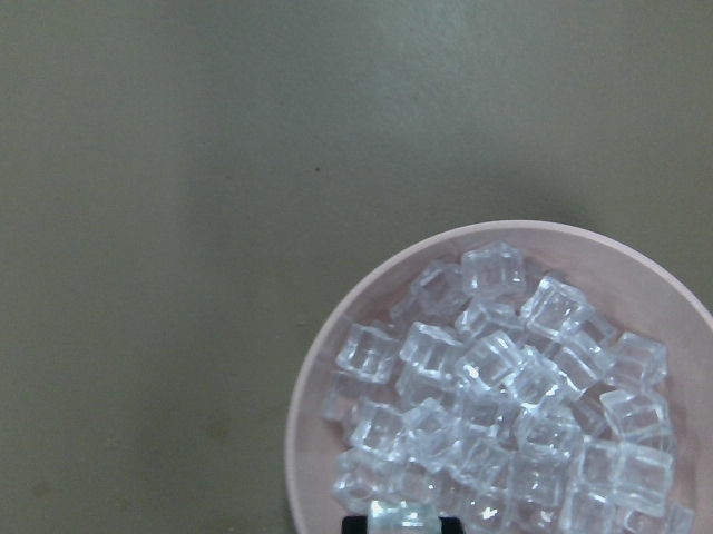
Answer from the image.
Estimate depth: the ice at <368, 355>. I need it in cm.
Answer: approx. 25.8 cm
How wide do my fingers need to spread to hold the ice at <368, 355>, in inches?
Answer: approx. 1.1 in
